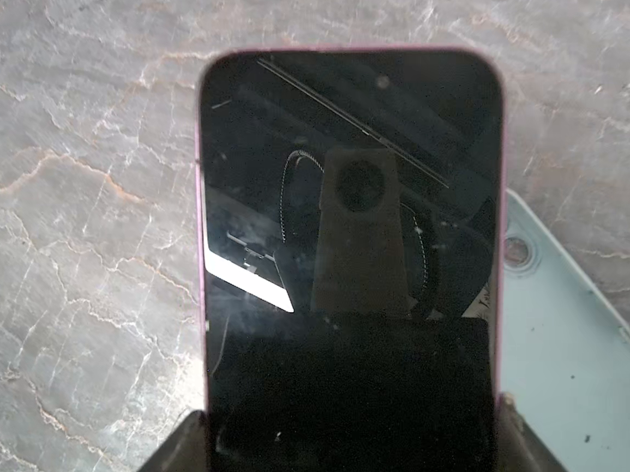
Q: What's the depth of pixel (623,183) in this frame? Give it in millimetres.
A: 177 millimetres
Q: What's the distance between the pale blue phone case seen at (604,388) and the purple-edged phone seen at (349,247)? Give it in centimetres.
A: 16.5 centimetres
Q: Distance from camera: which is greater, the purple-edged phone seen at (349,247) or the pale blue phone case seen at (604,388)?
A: The pale blue phone case
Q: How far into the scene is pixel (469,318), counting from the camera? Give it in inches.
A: 3.2 inches
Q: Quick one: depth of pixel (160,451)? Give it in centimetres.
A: 8.3 centimetres
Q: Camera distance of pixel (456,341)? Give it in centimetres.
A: 8.3 centimetres
